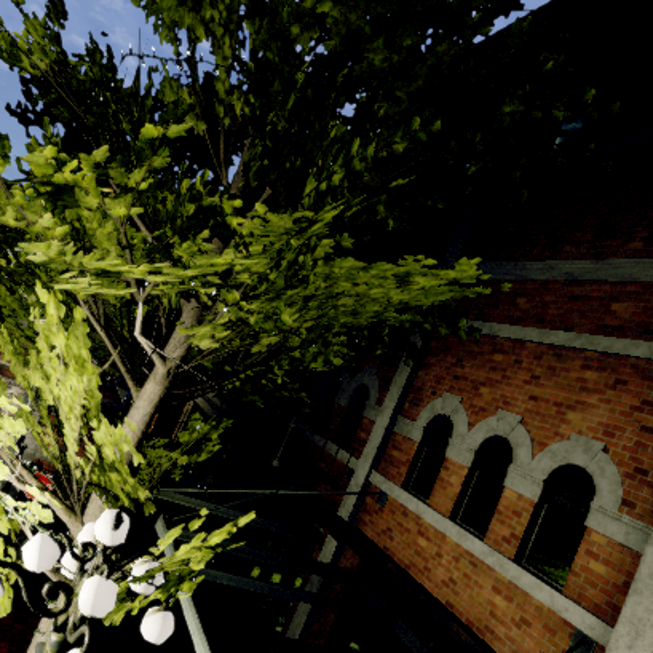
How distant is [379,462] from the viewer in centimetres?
777

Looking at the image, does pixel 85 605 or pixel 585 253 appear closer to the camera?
pixel 85 605

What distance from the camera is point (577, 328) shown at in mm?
6061

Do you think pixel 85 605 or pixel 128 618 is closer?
pixel 85 605

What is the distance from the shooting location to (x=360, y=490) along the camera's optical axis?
25.1 feet

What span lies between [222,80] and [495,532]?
5333 mm

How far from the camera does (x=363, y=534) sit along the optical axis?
7.35 m

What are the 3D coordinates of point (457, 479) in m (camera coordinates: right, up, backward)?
(1.56, -1.89, -6.51)

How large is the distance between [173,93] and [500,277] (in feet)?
15.8

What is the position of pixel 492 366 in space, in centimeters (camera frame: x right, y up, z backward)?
(206, -51, -681)

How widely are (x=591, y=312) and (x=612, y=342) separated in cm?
54

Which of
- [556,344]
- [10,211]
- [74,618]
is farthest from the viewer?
[556,344]

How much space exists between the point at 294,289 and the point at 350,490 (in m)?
4.94

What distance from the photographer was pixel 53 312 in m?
3.93

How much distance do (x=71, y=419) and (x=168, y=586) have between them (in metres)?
1.78

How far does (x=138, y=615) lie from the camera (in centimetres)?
879

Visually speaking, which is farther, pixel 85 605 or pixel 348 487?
pixel 348 487

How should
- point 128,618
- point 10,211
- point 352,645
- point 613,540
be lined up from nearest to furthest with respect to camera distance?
1. point 10,211
2. point 613,540
3. point 352,645
4. point 128,618

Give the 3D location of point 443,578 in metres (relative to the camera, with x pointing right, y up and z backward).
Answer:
(1.30, -2.92, -6.08)

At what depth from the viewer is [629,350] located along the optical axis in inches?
212

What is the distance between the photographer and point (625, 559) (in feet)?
15.5

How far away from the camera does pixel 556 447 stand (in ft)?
18.5

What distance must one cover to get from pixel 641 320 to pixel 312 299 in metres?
3.48
